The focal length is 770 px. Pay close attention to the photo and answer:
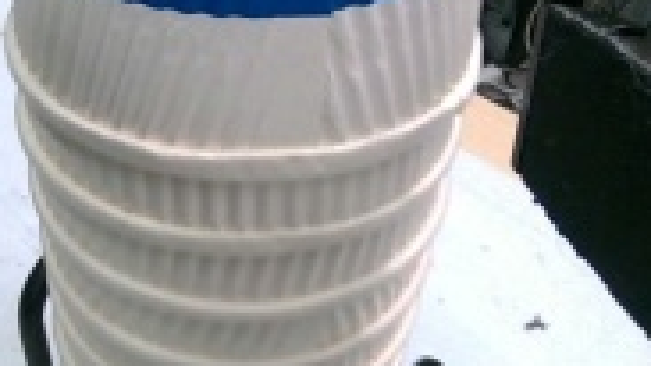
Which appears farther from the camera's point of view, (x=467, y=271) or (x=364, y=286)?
(x=467, y=271)

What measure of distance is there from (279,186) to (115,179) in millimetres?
24

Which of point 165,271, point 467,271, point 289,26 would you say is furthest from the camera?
point 467,271

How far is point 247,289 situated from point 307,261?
0.40 inches

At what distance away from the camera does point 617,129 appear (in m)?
0.099

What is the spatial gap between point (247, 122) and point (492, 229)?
30.8 centimetres

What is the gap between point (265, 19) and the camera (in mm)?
91

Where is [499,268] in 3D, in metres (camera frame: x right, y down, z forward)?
(0.076, 0.037, 0.375)

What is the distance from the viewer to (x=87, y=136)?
104 millimetres

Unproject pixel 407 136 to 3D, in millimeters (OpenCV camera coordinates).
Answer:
(11, -7, 111)

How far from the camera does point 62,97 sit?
0.105 meters

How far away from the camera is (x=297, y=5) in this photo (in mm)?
91

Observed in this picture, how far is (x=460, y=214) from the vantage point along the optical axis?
0.398 metres

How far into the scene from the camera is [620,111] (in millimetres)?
98

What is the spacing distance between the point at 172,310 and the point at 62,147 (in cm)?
3.1

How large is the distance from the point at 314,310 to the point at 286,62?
0.046 metres

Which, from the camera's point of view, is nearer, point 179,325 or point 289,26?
point 289,26

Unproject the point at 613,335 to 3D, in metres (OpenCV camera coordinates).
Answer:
(0.116, 0.062, 0.356)

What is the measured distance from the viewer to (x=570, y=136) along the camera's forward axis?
0.353ft

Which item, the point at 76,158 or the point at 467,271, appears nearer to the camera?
the point at 76,158

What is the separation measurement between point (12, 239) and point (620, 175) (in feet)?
1.013

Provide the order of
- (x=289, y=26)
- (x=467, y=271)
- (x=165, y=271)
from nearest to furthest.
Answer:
1. (x=289, y=26)
2. (x=165, y=271)
3. (x=467, y=271)

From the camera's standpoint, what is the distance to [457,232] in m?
0.388
